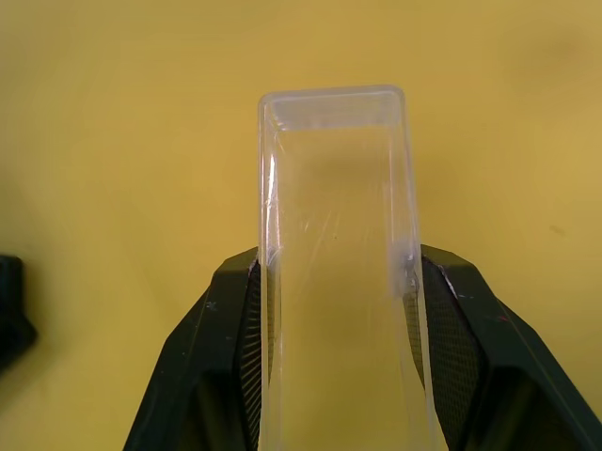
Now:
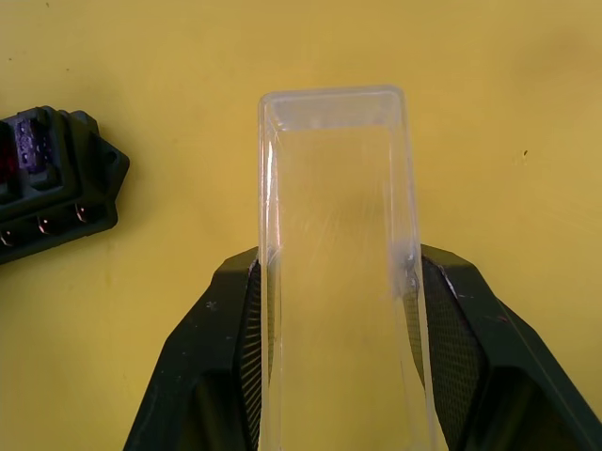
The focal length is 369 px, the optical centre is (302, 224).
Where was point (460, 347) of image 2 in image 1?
on the gripper
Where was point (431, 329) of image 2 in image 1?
on the gripper
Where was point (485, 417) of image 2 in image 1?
on the gripper
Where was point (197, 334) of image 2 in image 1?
on the gripper
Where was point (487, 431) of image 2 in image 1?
on the gripper
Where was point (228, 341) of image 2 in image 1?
on the gripper
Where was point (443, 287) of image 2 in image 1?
on the gripper
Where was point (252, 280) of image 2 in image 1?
on the gripper
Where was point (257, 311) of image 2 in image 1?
on the gripper
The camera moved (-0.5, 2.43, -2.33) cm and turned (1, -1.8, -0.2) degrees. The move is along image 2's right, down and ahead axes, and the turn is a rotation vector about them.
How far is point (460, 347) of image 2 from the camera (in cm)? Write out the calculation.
Match in image 1: it moves with the camera, so can't triangulate
Depth ≈ 6.5 cm
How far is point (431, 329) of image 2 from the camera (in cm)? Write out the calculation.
Match in image 1: it moves with the camera, so can't triangulate
Depth ≈ 7.8 cm
